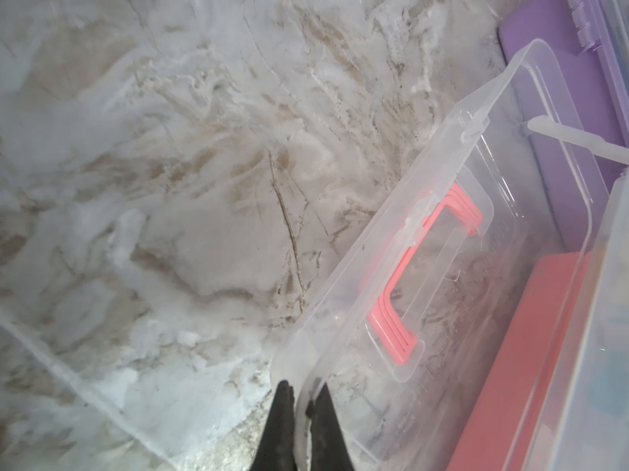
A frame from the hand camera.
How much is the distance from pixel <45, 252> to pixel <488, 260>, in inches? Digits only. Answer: 12.5
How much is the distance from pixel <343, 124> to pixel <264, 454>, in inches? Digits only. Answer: 7.6
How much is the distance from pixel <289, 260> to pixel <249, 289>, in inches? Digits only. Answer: 1.2
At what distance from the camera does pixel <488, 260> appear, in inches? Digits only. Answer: 9.8
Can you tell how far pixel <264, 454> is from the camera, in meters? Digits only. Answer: 0.062
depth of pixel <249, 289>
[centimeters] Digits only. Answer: 16.0
